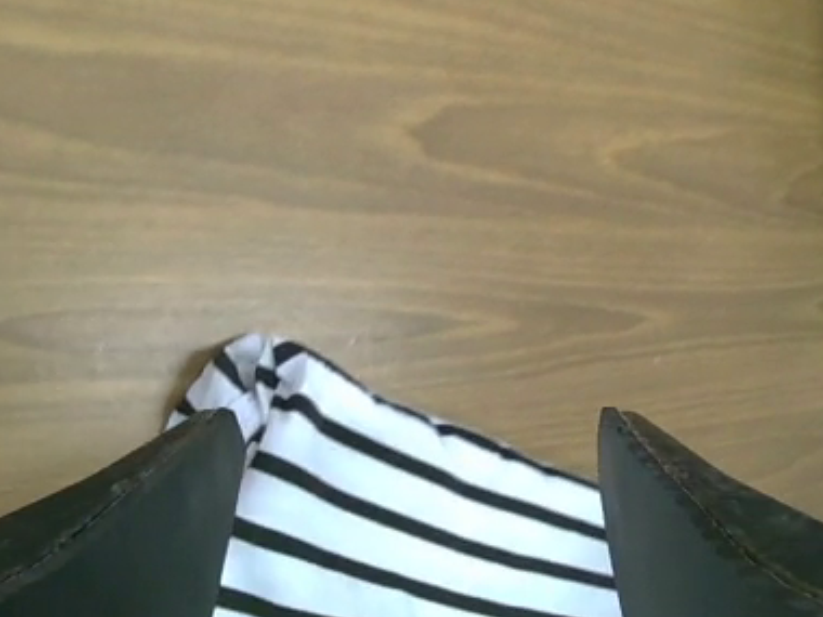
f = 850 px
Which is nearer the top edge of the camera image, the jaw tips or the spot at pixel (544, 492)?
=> The jaw tips
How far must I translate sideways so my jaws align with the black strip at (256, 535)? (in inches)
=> Left: 2.1 inches
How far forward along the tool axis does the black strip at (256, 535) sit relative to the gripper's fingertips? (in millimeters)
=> Approximately 33 millimeters
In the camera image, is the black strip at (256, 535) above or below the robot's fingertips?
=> Below
